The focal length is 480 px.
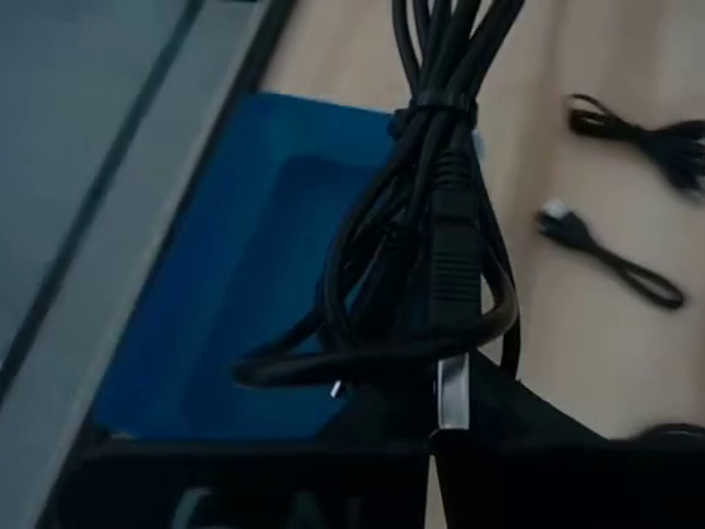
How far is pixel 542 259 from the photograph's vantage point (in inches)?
13.34

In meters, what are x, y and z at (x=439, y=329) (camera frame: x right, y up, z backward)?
(0.016, -0.012, -0.087)

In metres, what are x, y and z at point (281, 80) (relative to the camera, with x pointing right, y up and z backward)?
(-0.067, 0.176, -0.461)

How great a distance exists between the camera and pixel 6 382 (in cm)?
147.4

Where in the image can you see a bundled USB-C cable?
(431,250)

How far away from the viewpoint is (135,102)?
5.864 ft

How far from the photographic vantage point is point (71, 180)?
67.63 inches

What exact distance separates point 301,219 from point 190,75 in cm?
161.4

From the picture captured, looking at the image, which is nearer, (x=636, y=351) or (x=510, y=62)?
(x=636, y=351)

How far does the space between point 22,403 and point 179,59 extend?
49.72 inches

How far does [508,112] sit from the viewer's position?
15.30 inches

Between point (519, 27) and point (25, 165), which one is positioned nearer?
point (519, 27)

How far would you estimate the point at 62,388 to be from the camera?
141.9 centimetres

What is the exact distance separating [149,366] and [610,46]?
44.7cm

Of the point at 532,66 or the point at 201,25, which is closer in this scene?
the point at 532,66

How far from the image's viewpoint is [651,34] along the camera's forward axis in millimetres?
382

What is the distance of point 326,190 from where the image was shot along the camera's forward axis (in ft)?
1.326

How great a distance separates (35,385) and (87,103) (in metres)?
1.034
